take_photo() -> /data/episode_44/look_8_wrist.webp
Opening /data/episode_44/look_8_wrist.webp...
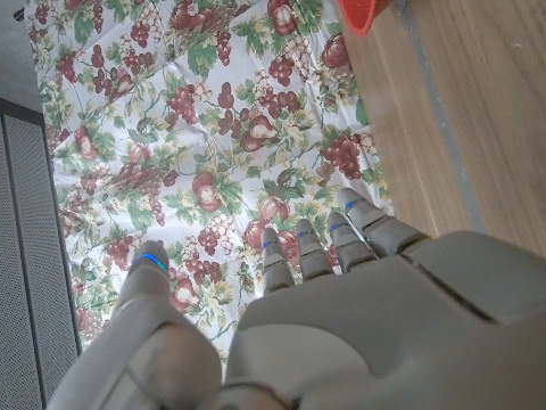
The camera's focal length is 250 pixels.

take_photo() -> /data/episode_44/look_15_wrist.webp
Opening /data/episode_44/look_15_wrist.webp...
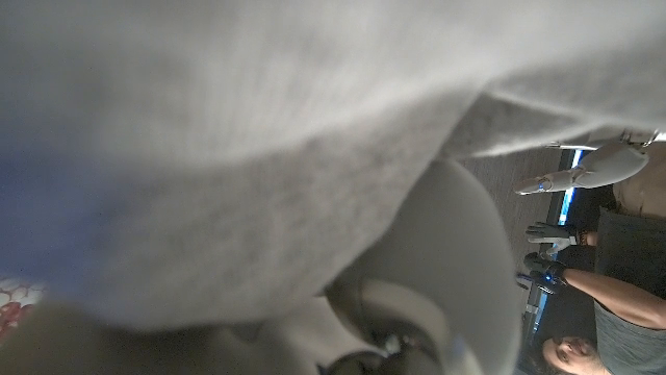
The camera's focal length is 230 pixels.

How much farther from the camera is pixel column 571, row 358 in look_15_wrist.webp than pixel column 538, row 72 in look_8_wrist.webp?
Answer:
112.3cm
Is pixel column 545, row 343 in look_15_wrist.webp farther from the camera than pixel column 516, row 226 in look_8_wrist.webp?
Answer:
Yes
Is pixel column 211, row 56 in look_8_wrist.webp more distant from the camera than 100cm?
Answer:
No
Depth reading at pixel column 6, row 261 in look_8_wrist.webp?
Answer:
102.7cm
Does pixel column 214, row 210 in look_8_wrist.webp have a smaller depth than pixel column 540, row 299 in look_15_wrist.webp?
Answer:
Yes
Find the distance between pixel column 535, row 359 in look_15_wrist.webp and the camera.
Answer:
146.2cm
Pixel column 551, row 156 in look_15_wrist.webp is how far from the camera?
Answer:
152.6cm
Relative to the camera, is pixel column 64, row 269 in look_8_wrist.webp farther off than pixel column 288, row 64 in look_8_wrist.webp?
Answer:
Yes
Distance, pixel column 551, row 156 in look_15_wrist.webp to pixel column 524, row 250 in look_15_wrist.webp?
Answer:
62.1cm
